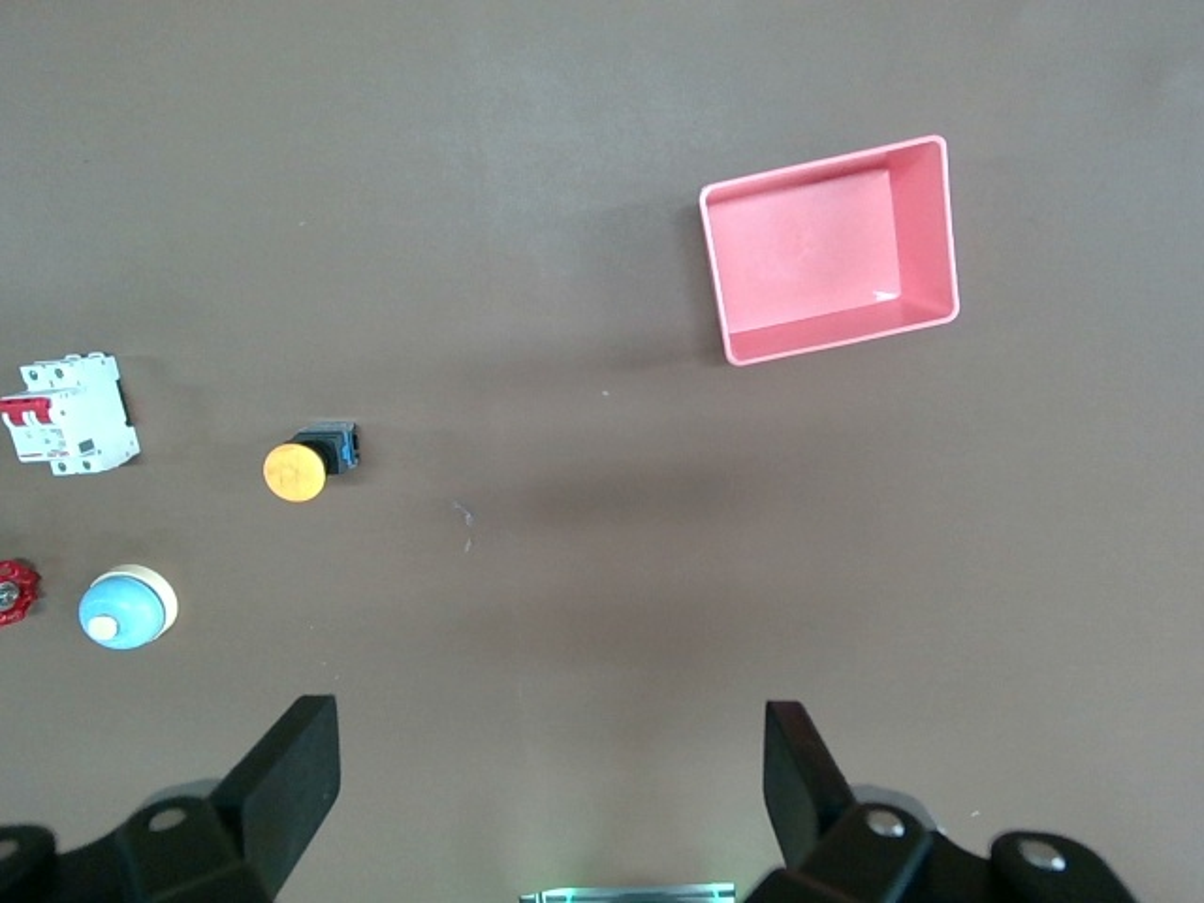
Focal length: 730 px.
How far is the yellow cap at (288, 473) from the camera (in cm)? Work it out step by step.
Physical span ≈ 3.9 cm
Endpoints: (264, 473), (324, 473)
Apparent span = 324 − 264 = 60 px
Depth = focal length × physical span ÷ apparent span = 730 × 3.9 ÷ 60 = 47.5 cm
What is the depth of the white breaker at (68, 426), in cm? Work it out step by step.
Physical span ≈ 7.7 cm
Endpoints: (51, 362), (81, 473)
Apparent span = √((81 − 51)² + (473 − 362)²) = 115 px
Depth = focal length × physical span ÷ apparent span = 730 × 7.7 ÷ 115 = 48.9 cm
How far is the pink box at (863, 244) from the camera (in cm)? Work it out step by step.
Physical span ≈ 15.0 cm
Endpoints: (714, 275), (950, 227)
Apparent span = √((950 − 714)² + (275 − 227)²) = 241 px
Depth = focal length × physical span ÷ apparent span = 730 × 15.0 ÷ 241 = 45.4 cm
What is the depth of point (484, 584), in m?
0.575
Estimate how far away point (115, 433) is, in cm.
52.1
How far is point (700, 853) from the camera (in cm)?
65.2
